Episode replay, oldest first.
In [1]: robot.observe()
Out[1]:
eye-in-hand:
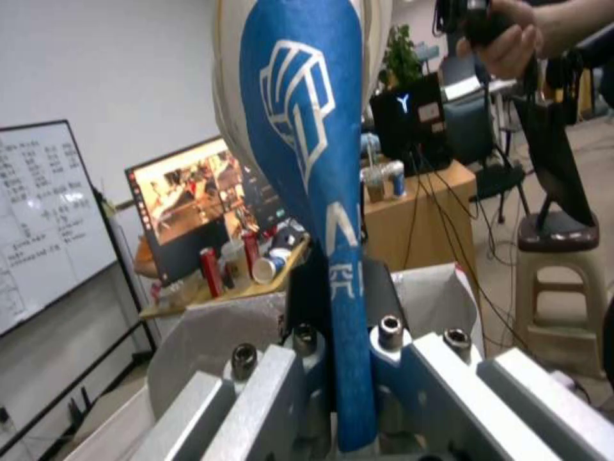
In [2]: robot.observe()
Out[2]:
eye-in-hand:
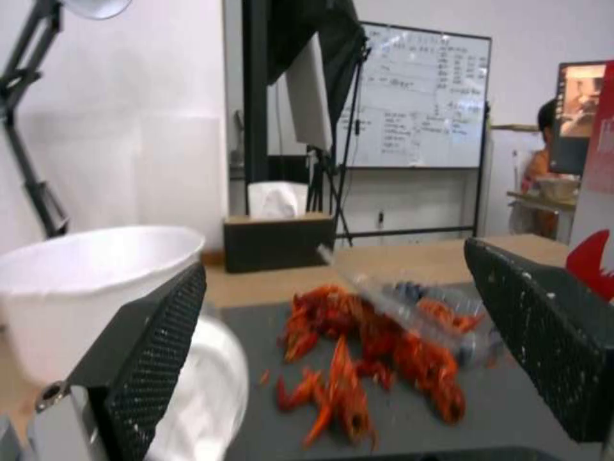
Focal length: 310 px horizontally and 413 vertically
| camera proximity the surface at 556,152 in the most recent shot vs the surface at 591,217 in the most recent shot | the surface at 591,217 in the most recent shot |
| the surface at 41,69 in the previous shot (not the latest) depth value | 7 ft |
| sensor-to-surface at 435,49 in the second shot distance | 9 ft |
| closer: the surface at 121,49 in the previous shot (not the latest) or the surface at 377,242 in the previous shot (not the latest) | the surface at 377,242 in the previous shot (not the latest) |
